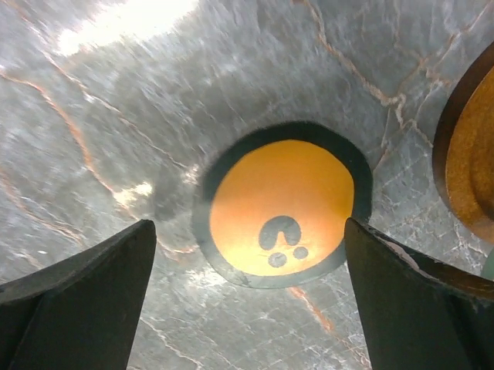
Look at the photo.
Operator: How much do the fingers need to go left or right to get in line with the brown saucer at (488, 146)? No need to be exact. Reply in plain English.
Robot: With respect to the gripper tips, the lateral displacement of the brown saucer at (488, 146) is 10 centimetres to the right.
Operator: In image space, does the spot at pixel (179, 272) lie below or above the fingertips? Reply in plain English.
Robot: In the picture, the spot at pixel (179, 272) is below the fingertips.
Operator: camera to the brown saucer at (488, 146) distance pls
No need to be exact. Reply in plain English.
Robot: The brown saucer at (488, 146) lies at roughly 13 centimetres from the camera.
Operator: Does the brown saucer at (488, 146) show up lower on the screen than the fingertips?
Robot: No.
